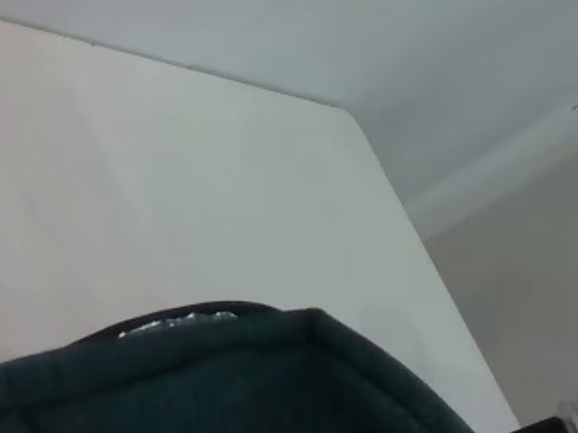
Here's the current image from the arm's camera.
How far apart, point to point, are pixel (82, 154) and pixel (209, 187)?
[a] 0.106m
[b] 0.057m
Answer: [a] 0.106m
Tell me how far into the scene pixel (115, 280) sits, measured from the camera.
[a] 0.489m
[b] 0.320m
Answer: [a] 0.489m
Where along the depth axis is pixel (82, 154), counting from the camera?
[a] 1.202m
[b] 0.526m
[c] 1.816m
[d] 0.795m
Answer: [b] 0.526m
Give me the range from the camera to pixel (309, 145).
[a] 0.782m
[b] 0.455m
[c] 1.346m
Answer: [a] 0.782m
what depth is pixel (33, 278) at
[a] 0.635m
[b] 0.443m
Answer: [b] 0.443m
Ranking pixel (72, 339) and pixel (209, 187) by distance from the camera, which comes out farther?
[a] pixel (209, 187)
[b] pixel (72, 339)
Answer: [a] pixel (209, 187)
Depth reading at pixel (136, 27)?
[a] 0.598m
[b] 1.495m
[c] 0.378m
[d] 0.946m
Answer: [a] 0.598m
